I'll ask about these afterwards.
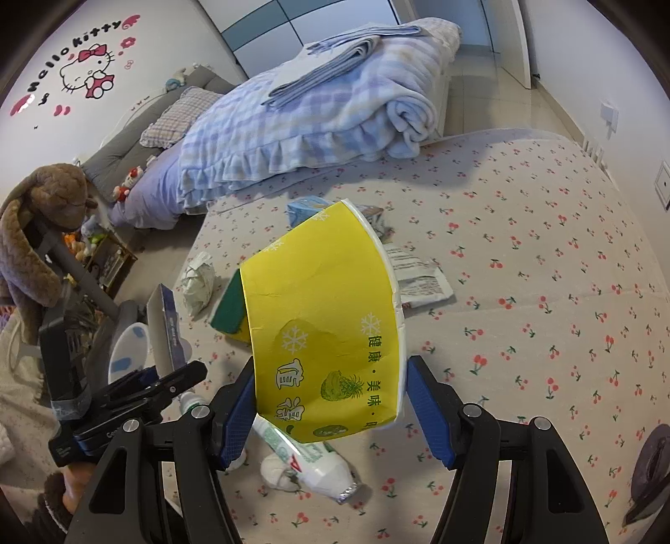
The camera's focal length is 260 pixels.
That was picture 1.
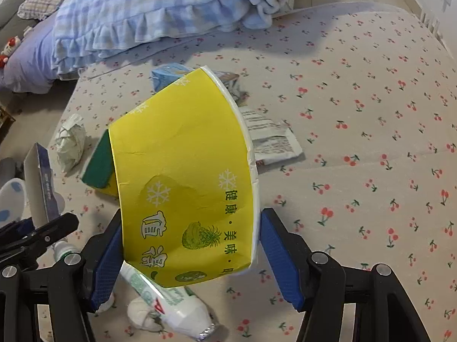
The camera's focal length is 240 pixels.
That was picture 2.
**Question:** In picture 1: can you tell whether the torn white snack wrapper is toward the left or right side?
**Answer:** left

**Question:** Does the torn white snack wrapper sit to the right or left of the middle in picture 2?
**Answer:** left

